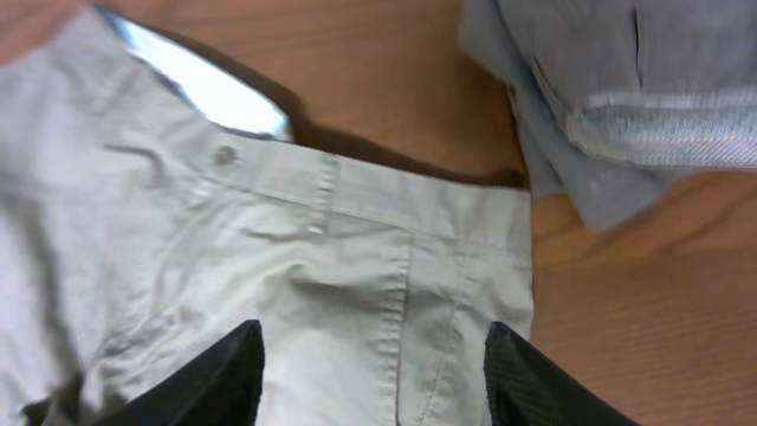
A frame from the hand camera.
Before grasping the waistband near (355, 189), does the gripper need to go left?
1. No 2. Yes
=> 2
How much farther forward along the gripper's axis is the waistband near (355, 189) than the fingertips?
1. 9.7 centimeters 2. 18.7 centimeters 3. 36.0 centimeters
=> 2
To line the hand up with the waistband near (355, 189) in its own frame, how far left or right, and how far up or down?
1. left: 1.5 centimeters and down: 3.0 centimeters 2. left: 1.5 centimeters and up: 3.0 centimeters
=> 1
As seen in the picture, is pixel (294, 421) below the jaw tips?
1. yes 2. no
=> 1
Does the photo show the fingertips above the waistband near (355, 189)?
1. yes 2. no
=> 2
